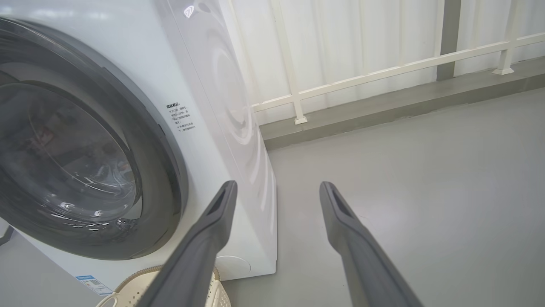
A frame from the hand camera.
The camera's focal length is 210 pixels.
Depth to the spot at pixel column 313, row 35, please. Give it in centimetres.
113.2 cm from the camera.
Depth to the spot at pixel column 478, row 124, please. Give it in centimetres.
91.3 cm from the camera.
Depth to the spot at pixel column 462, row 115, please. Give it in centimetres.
101.4 cm from the camera.
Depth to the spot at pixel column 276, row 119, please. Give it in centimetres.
141.2 cm from the camera.
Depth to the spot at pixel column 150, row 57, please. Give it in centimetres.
29.4 cm from the camera.
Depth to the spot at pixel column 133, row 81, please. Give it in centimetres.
31.2 cm from the camera.
